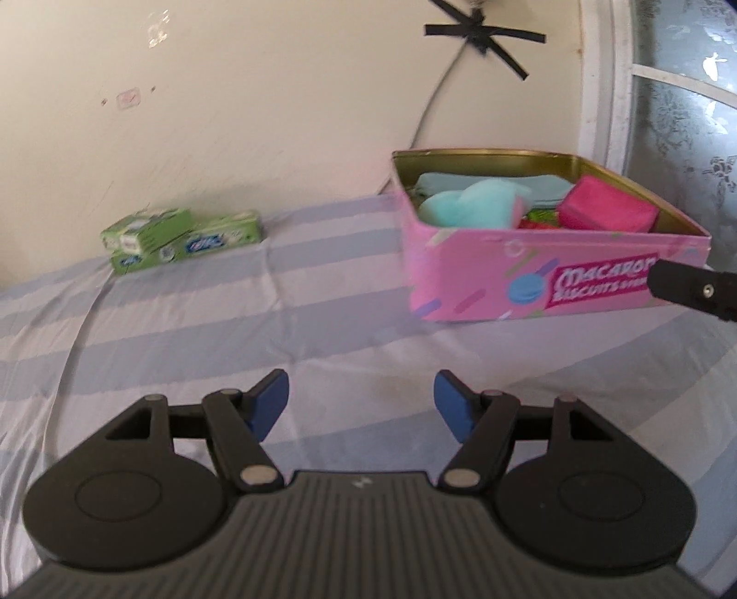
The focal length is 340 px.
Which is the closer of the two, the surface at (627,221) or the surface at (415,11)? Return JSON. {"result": "surface at (627,221)"}
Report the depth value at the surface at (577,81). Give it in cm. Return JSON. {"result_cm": 45.2}
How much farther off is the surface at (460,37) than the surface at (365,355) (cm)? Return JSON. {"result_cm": 15.9}
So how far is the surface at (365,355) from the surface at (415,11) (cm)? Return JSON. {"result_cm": 46.0}
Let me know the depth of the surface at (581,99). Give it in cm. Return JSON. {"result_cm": 47.3}
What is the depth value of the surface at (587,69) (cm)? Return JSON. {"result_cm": 42.6}
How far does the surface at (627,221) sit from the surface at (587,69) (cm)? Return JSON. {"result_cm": 42.3}
